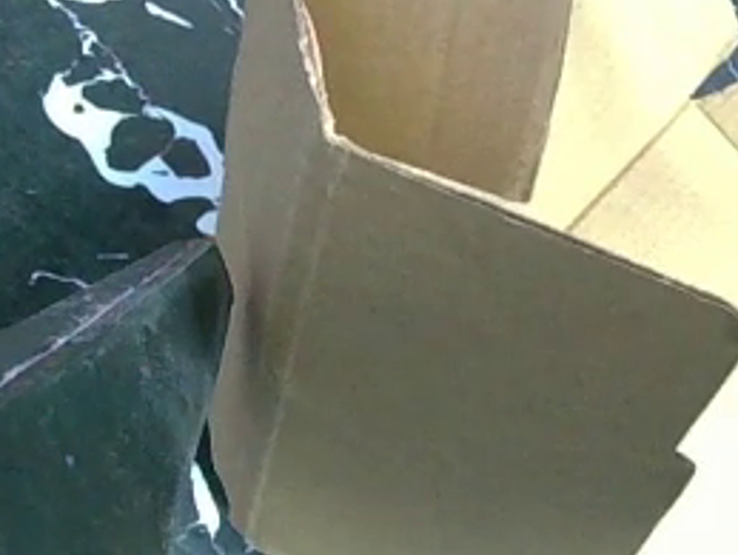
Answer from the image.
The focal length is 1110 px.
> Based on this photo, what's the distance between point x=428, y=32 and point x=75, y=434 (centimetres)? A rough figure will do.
6
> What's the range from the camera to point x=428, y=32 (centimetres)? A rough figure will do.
14
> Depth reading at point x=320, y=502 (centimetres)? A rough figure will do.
16
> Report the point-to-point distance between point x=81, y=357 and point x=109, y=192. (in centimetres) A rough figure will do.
13
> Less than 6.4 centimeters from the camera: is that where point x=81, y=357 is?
Nope
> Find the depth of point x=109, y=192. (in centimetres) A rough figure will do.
24
